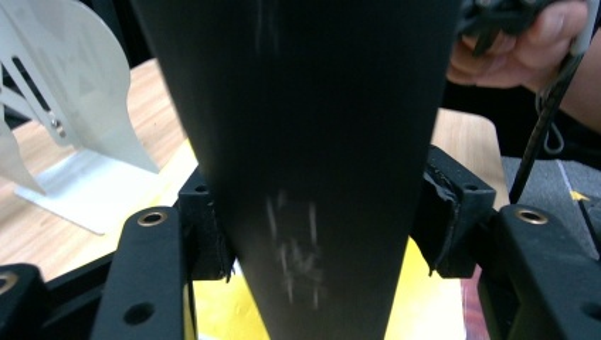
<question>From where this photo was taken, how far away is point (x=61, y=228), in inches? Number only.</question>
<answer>11.1</answer>
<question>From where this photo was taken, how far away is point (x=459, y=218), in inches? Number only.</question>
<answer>2.9</answer>
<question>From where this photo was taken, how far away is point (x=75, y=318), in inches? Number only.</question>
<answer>2.5</answer>
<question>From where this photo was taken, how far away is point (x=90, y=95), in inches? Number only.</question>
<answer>11.7</answer>
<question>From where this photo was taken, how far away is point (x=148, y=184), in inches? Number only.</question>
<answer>12.8</answer>
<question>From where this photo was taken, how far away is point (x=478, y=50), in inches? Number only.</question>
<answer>7.3</answer>
